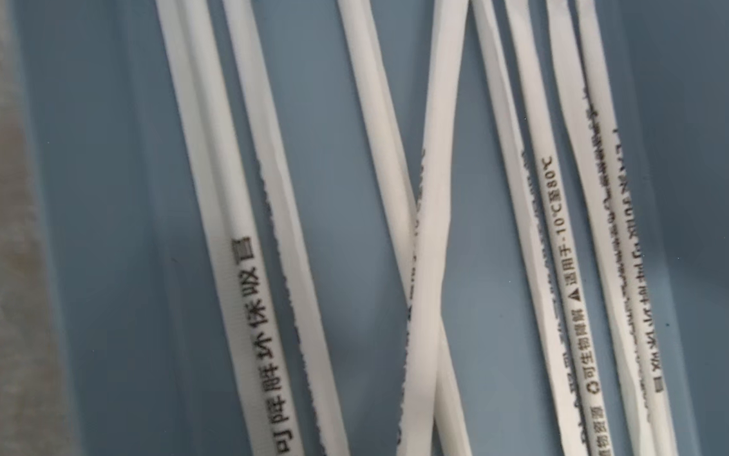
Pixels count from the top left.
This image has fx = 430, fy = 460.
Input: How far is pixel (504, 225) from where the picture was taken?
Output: 0.13 metres.
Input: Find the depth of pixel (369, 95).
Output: 0.12 metres.
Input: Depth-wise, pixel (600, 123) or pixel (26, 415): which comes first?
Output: Pixel (26, 415).
